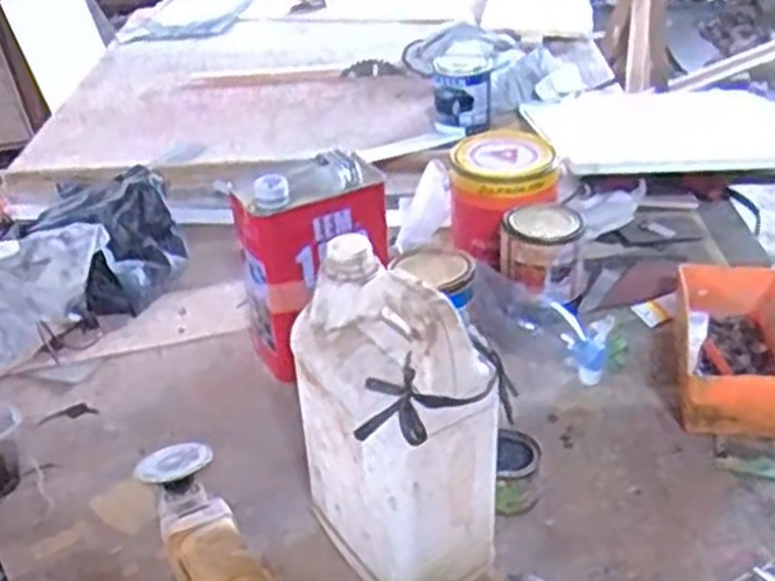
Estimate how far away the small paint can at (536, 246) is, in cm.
117.9
